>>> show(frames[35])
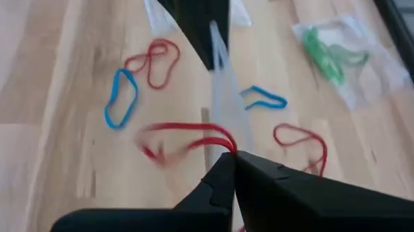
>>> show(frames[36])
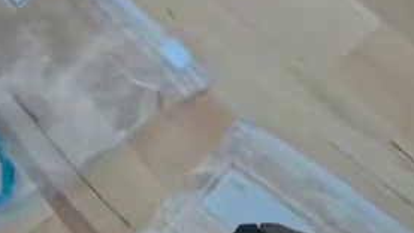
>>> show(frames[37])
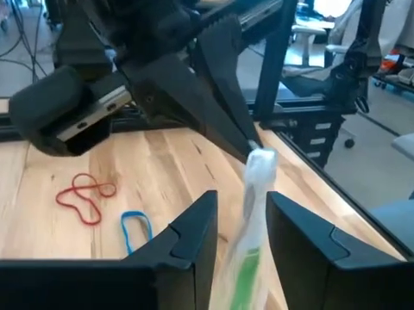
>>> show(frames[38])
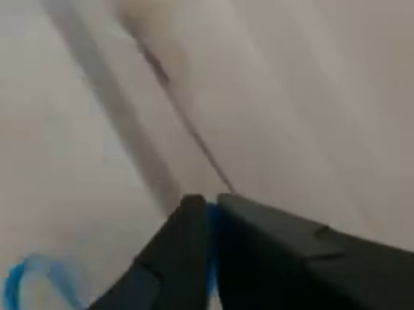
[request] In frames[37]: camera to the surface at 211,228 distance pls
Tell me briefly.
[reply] The surface at 211,228 sits about 7.8 centimetres away.
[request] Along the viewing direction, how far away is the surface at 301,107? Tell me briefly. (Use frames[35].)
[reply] 31.7 centimetres from the camera.
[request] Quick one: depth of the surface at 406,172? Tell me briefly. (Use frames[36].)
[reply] It's roughly 20.6 centimetres from the lens.
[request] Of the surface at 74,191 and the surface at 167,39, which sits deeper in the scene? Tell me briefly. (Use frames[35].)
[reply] The surface at 167,39, it's more distant.
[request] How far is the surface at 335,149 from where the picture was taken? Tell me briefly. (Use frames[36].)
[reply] About 21.3 centimetres from the camera.
